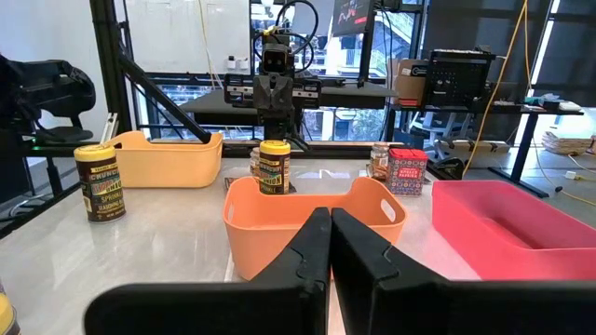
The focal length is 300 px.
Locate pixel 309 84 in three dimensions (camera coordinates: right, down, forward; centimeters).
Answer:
(1.1, -15.7, 57.2)

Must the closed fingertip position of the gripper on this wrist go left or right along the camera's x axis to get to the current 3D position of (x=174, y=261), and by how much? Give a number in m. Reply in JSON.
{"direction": "left", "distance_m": 0.167}

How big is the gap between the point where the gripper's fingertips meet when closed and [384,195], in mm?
300

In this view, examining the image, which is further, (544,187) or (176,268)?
(544,187)

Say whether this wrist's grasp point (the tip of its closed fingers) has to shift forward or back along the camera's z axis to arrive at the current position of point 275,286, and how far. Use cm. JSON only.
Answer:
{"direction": "back", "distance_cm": 7.3}

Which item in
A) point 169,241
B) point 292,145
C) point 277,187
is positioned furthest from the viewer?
point 292,145

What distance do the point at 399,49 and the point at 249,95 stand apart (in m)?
3.37

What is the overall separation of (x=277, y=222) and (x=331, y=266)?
0.36 m

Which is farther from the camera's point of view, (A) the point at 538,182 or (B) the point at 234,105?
(A) the point at 538,182

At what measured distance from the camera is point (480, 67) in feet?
7.44

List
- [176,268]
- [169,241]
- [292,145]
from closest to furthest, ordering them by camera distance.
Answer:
[176,268] < [169,241] < [292,145]

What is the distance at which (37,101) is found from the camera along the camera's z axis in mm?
734

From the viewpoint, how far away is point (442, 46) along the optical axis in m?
3.41

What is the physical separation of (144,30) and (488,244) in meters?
3.52

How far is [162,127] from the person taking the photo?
3.40 m

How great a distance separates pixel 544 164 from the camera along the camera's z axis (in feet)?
11.96

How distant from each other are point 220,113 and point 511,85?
113.10 inches

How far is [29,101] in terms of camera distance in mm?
702

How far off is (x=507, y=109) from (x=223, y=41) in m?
2.71

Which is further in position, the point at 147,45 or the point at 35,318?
the point at 147,45

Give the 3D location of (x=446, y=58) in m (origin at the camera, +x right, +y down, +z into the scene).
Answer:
(1.059, -0.812, 2.239)

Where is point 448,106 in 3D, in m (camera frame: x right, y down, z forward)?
(1.131, -0.477, 2.365)

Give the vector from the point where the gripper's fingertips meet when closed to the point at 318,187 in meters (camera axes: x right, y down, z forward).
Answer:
(0.019, 0.021, 0.492)

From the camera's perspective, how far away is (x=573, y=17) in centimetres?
334.6

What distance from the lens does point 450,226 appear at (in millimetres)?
424

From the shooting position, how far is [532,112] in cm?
250.9

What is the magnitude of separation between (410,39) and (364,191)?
351.9cm
